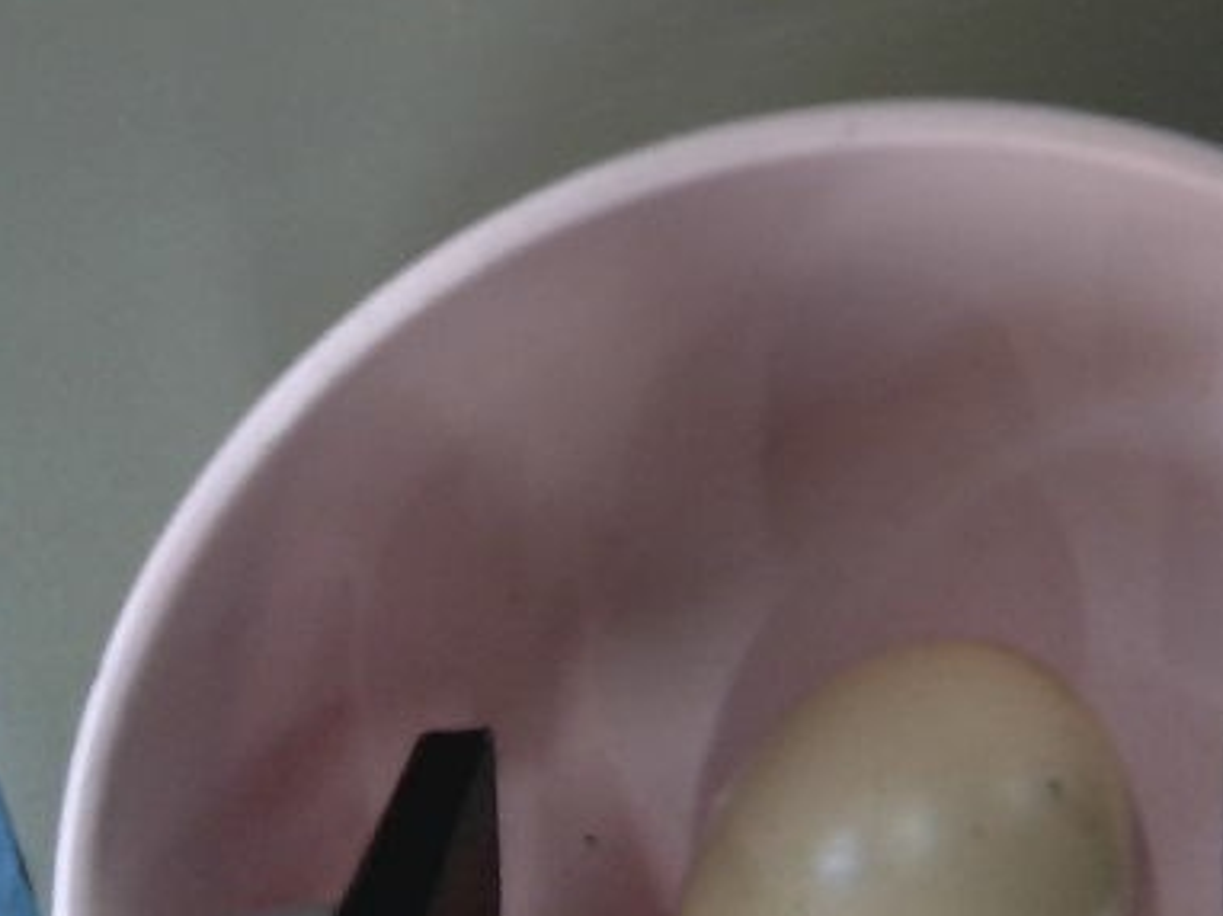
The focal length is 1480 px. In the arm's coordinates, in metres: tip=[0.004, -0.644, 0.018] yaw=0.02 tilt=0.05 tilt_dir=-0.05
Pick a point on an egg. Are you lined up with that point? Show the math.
Egg: pixel (914, 859)
Spot straight below the gripper: (856, 786)
Offset right in the picture ≈ 0.003 m
Offset up in the picture ≈ 0.001 m
Picture right, in the arm's axes = (cos(yaw), sin(yaw)) = (cos(0.02), sin(0.02)) = (1.000, 0.020)
Picture up, in the arm's axes = (-sin(yaw), cos(yaw)) = (-0.020, 1.000)
Move = offset right × picture right + offset up × picture up = 0.003 × (1.000, 0.020) + 0.001 × (-0.020, 1.000) = (0.003, 0.001) m
New position = tip + move = (0.004, -0.644) + (0.003, 0.001) = (0.007, -0.643) m
Distance to move = √(0.003² + 0.001²) = 0.003 m
Lined up (within 0.02 m)? 0.003 < 0.02, so yes
